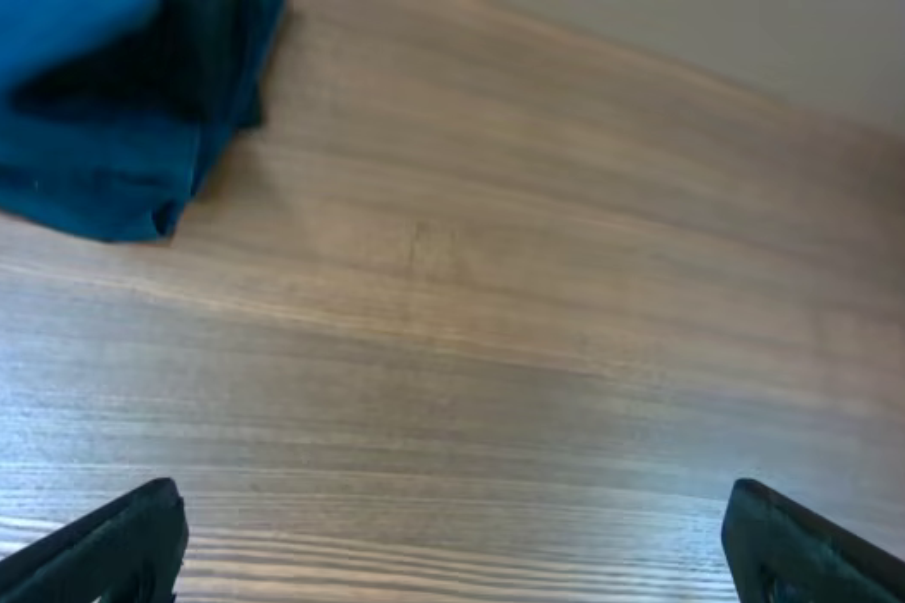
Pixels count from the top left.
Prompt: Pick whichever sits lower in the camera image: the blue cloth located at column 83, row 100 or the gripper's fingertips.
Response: the gripper's fingertips

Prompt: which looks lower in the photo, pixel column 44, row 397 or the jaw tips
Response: the jaw tips

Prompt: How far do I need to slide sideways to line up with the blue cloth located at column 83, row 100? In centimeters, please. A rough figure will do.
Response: left by 21 centimetres

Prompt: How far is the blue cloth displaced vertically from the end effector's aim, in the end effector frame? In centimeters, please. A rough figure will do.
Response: up by 4 centimetres

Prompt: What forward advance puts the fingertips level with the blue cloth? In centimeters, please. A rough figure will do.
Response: roughly 26 centimetres

